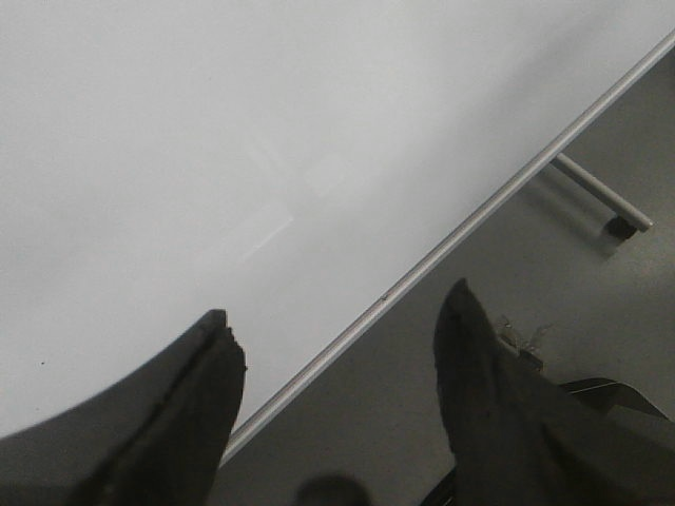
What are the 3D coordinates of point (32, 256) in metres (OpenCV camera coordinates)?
(-0.165, 0.015, 0.281)

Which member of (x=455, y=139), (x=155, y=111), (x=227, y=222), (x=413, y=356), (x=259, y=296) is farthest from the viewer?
(x=413, y=356)

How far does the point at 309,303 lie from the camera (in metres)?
0.40

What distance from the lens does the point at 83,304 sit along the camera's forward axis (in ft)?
1.00

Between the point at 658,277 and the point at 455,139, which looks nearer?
the point at 455,139

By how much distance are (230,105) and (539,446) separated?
27.6 centimetres

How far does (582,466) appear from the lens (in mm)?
66

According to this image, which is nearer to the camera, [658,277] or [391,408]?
[391,408]

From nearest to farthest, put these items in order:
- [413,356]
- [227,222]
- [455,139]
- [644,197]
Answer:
[227,222] < [455,139] < [413,356] < [644,197]

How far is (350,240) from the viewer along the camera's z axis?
40.6 cm

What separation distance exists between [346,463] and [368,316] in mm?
704

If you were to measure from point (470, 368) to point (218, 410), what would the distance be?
0.05 meters

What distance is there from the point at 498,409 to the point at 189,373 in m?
0.05

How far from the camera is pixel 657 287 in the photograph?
1.14 meters

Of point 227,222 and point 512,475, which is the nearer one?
point 512,475

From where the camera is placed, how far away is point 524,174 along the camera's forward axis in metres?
0.49

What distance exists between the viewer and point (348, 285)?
419 mm

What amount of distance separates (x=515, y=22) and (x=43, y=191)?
1.184ft

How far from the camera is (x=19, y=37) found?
9.61 inches

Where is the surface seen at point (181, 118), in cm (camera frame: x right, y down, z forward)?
(-9.0, -6.4, 29.9)

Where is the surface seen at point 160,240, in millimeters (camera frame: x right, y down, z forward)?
(-109, 7, 318)

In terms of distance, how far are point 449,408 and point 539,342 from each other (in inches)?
42.94

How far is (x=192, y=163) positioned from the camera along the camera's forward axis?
1.023ft
